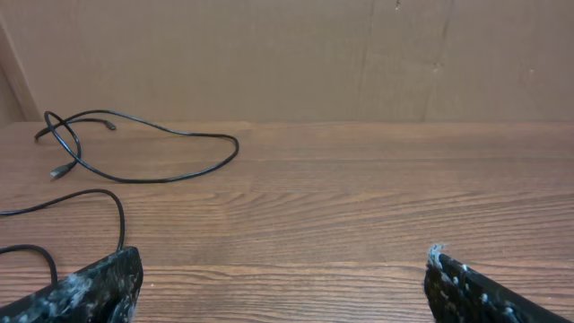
How far away does the brown cardboard wall at pixel x=287, y=54 sit from the point where this was shot? Answer in centimetres. A rough figure will do. Format: JSON
Answer:
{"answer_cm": 56}
Given 30 centimetres, is the surface at x=20, y=145 nearer the camera than that? Format: JSON
Answer:
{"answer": false}
distance from camera to the surface at x=252, y=65? Answer in centimetres. A rough figure will do. Format: JSON
Answer:
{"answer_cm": 56}
which is deeper the surface at x=292, y=196 or the surface at x=537, y=280
Format: JSON
Answer:
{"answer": "surface at x=292, y=196"}
I need to know if the surface at x=264, y=65 is closer than 30 centimetres to the camera. Format: JSON
Answer:
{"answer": false}
does the surface at x=57, y=213 sit closer to the lens than the surface at x=376, y=111 does
Format: JSON
Answer:
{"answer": true}
dist the brown cardboard wall at pixel x=287, y=54 to the surface at x=537, y=280? Answer in centimetres. A rough figure will do. Format: JSON
Answer:
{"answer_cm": 49}
